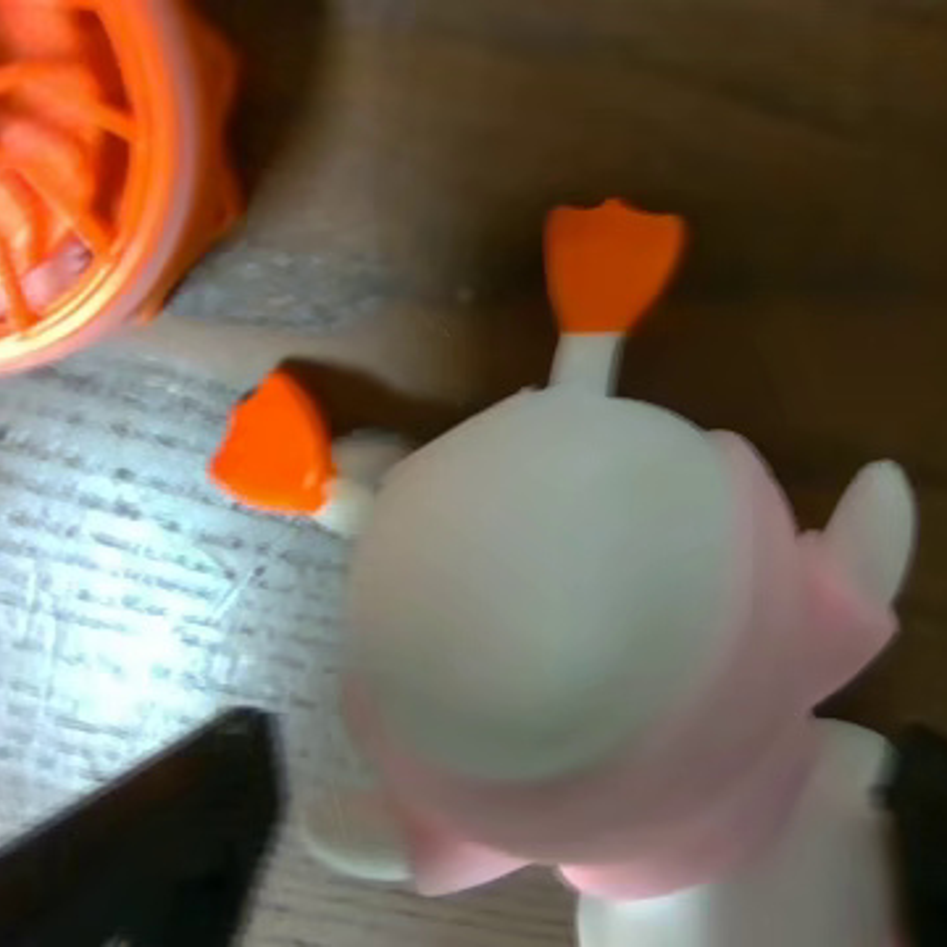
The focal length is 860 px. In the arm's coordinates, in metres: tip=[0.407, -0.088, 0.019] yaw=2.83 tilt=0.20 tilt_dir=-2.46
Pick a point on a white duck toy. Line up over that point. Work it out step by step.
White duck toy: pixel (611, 627)
Spot straight below the gripper: (574, 783)
Offset right in the picture ~ 0.002 m
Offset up in the picture ~ 0.025 m
Picture right, in the arm's axes = (cos(yaw), sin(yaw)) = (cos(2.83), sin(2.83)) = (-0.952, 0.307)
Picture up, in the arm's axes = (-sin(yaw), cos(yaw)) = (-0.307, -0.952)
Move = offset right * picture right + offset up * picture up = 0.002 * (-0.952, 0.307) + 0.025 * (-0.307, -0.952) = (-0.010, -0.023) m
Target = tip + move = (0.407, -0.088) + (-0.010, -0.023) = (0.397, -0.111) m
Distance to move = sqrt((-0.010)**2 + (-0.023)**2) = 0.025 m
Lined up already (within 0.02 m)? 0.025 >= 0.02, so no
